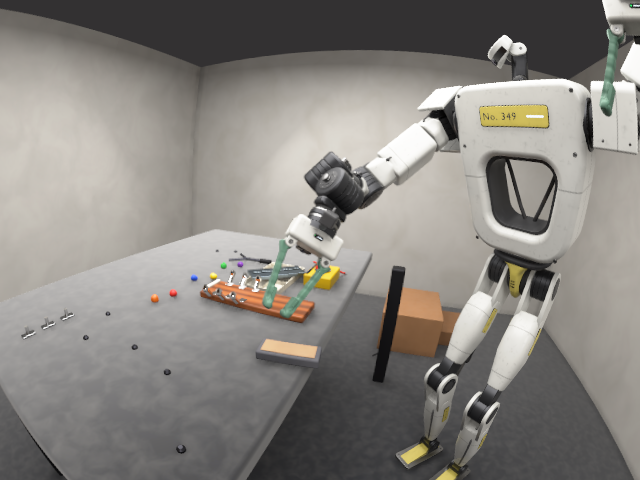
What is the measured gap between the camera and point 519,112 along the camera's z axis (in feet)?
1.929

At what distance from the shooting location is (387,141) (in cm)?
255.5

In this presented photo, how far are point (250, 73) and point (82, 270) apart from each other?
2.561 metres

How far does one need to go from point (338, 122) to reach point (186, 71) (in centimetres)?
186.8

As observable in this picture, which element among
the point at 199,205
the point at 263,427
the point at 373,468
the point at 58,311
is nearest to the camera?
the point at 263,427

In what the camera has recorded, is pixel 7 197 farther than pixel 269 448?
Yes

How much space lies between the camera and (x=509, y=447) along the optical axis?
1021 mm

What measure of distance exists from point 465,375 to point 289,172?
2.363m

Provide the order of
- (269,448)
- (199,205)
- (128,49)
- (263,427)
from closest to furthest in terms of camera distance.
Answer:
(263,427), (269,448), (128,49), (199,205)

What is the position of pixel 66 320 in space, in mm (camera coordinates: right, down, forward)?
(-710, 225, 597)

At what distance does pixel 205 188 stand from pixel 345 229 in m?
1.698

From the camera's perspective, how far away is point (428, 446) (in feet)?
3.420

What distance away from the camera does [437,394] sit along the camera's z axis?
2.907 ft

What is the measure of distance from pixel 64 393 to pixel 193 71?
3.503m

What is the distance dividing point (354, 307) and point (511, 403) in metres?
1.580

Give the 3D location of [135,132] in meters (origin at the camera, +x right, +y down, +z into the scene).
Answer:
(-1.759, -1.025, 2.328)

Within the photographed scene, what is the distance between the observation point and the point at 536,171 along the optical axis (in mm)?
2174

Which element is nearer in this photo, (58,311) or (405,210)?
(58,311)

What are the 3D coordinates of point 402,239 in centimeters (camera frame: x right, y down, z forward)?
(77.0, -0.5, 270.2)

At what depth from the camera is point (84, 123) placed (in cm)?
176.7

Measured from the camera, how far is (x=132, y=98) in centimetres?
218.2

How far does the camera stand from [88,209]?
1.983m

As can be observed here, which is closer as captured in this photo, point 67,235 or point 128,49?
point 67,235
